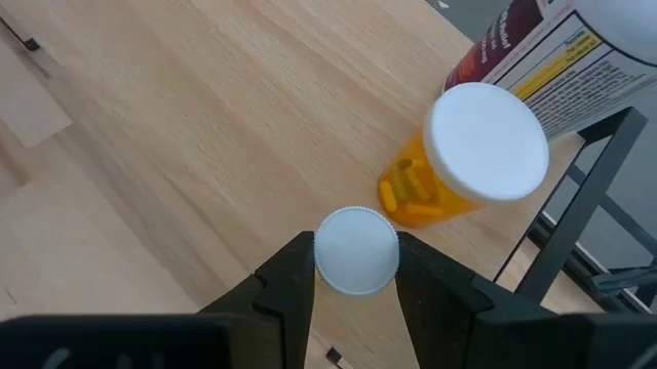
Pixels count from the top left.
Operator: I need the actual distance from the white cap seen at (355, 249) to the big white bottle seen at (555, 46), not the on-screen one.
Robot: Measured point to point, the white cap seen at (355, 249) and the big white bottle seen at (555, 46) are 10.7 cm apart.
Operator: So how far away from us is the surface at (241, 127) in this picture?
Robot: The camera is separated from the surface at (241, 127) by 16.9 cm.
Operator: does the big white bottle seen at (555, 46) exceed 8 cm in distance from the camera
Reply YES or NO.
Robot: YES
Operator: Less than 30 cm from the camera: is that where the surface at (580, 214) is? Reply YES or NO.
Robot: YES
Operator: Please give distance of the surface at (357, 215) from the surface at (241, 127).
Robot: Going straight from the surface at (357, 215) to the surface at (241, 127) covers 9.3 cm.
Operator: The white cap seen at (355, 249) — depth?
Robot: From the viewpoint of this photo, the white cap seen at (355, 249) is 10.1 cm away.
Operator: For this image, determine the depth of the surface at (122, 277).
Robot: Looking through the camera, the surface at (122, 277) is about 26.9 cm away.
